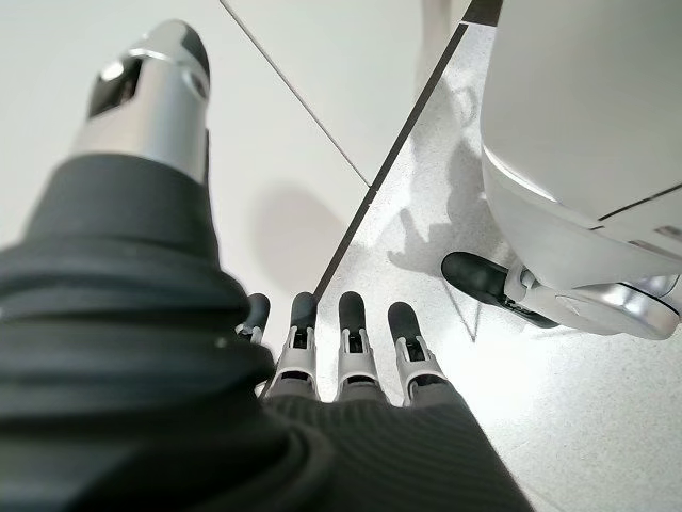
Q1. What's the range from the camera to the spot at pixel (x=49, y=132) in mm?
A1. about 208 mm

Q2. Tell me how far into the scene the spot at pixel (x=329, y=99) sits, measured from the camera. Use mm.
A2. about 406 mm

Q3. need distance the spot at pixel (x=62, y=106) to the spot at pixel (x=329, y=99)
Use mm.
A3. about 273 mm

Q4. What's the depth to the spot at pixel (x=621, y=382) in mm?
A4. about 498 mm

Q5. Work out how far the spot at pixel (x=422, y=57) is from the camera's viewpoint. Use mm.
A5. about 541 mm

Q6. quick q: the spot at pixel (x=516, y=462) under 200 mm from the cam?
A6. no

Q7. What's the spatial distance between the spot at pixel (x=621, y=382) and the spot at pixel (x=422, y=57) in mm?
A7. about 566 mm

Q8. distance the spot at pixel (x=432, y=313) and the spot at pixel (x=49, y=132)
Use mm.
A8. about 568 mm

